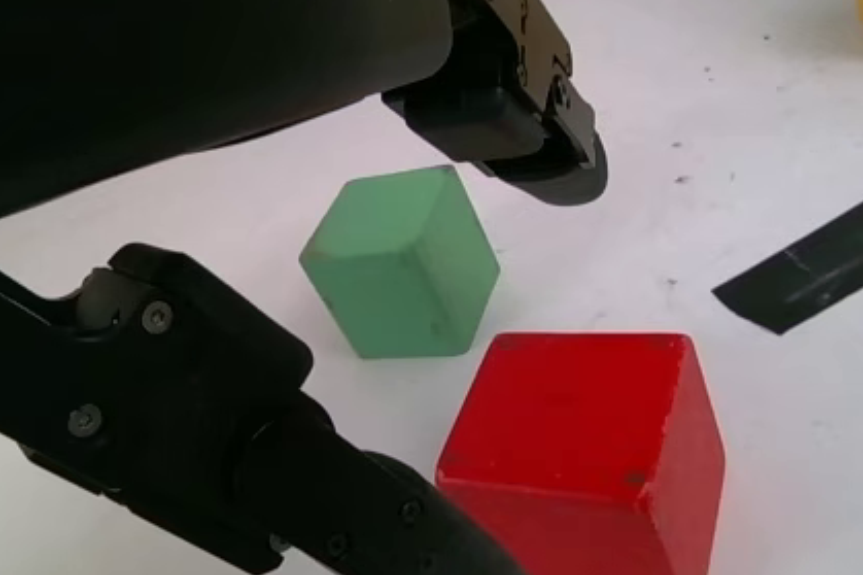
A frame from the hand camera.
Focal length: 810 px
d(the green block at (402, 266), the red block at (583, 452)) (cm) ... 10.7
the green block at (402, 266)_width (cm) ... 5.9
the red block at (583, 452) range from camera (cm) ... 16.0
